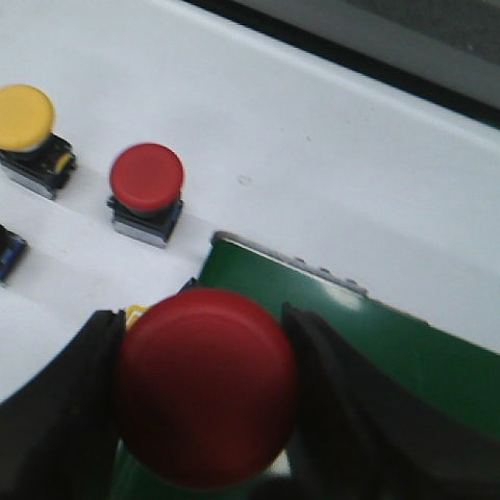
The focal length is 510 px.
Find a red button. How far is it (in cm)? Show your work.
Location: (148, 172)
Edges: (112, 168), (180, 185)
Apparent size = √((180 − 112)² + (185 − 168)²) = 70 px
True size ≈ 3.5 cm
Depth = focal length × true size ÷ apparent size = 510 × 3.5 ÷ 70 = 25.5 cm
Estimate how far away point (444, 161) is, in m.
0.36
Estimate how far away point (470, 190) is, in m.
0.36
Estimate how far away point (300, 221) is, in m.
0.34
